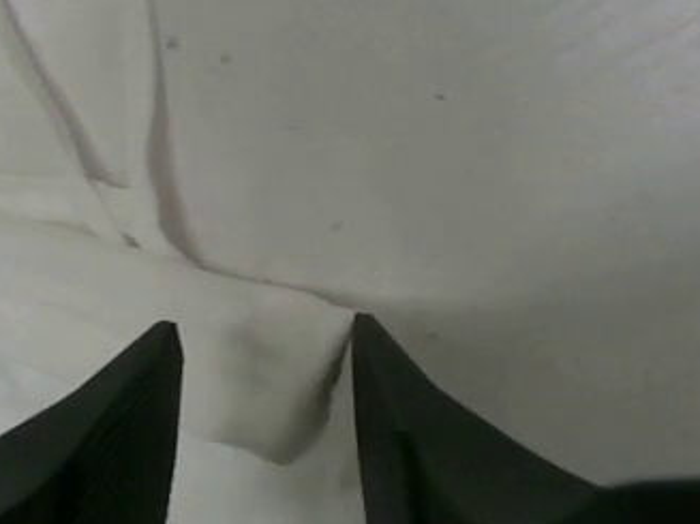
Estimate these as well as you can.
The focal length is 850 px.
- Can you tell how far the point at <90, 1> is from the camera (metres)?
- The point at <90, 1> sits about 0.189m away.
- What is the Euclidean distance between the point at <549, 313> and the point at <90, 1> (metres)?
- About 0.123m, straight-line.
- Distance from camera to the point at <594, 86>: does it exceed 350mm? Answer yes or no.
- No.
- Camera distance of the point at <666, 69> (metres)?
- Approximately 0.136m.
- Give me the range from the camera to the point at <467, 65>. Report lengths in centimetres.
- It's roughly 15.1cm from the lens.
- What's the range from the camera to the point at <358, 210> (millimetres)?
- 168mm from the camera.
